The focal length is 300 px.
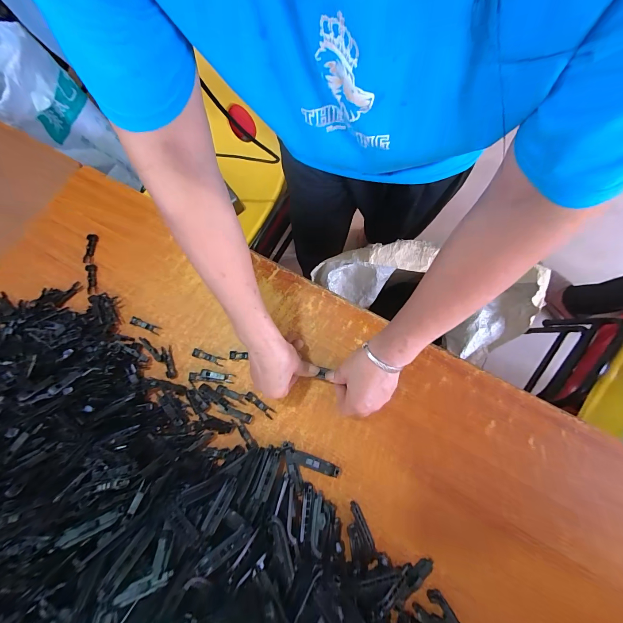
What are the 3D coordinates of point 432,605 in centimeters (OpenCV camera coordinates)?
(16.2, 39.3, 40.4)

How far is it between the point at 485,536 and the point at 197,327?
0.53 m

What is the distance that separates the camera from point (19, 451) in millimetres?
385

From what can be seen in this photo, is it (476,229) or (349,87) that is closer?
(349,87)

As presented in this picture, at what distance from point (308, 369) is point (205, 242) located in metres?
0.24

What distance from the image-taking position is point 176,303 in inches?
20.72

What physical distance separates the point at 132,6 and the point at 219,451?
49.1 centimetres

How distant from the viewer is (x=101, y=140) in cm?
98.1

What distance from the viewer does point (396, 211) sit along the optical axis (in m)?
0.64

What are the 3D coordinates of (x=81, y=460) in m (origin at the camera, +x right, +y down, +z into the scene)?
(-0.304, 0.197, 0.401)

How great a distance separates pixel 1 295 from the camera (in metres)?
0.54

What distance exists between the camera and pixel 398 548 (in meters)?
0.42

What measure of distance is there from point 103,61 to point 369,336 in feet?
1.41

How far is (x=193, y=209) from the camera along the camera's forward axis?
0.31m

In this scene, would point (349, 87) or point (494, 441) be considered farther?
point (494, 441)

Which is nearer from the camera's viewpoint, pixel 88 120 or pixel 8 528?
pixel 8 528

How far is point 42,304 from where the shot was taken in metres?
0.52

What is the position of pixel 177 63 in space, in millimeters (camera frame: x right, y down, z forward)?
(-101, -187, 228)

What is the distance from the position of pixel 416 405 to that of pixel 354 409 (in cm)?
12.5

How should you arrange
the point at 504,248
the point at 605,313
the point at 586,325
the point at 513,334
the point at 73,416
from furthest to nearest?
1. the point at 605,313
2. the point at 586,325
3. the point at 513,334
4. the point at 73,416
5. the point at 504,248

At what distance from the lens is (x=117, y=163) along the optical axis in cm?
101.3

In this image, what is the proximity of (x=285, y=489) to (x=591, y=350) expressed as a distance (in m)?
0.76

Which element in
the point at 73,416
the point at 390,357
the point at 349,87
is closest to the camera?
the point at 349,87
